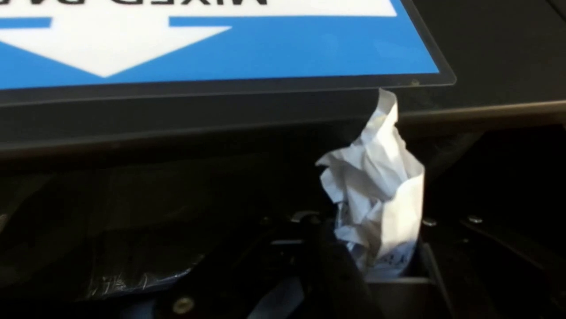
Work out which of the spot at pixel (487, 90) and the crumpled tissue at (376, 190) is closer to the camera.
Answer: crumpled tissue at (376, 190)
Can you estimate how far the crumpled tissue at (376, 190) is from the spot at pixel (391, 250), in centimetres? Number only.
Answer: 2.2
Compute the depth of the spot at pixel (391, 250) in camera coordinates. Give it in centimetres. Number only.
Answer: 11.6
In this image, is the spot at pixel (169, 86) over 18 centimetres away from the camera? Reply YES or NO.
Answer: NO
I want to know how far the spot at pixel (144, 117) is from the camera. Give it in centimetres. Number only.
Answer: 11.3
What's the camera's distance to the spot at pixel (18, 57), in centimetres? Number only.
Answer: 11.6
